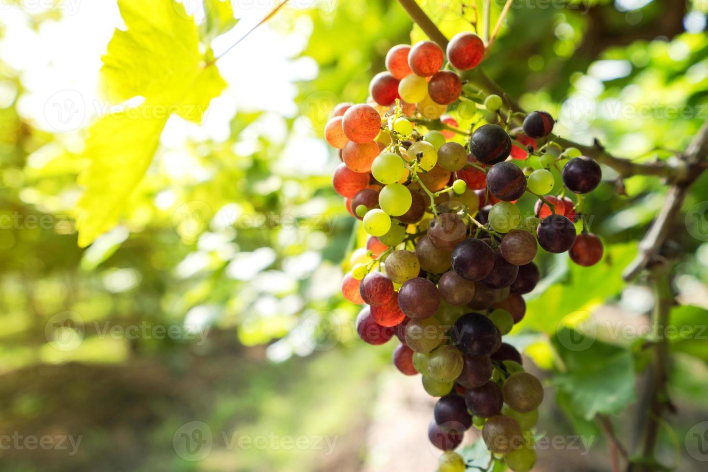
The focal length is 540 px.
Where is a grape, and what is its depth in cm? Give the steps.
Pixel: (472, 259)
Endpoints: (452, 250), (492, 268)
Span in pixels = √((492 − 452)² + (268 − 250)²) = 44 px
Actual span ≈ 1.8 cm
Depth = focal length × actual span ÷ span in pixels = 540 × 1.8 ÷ 44 = 22.1 cm
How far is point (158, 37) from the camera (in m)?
0.258
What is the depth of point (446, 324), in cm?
24.2
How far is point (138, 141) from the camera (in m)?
0.271
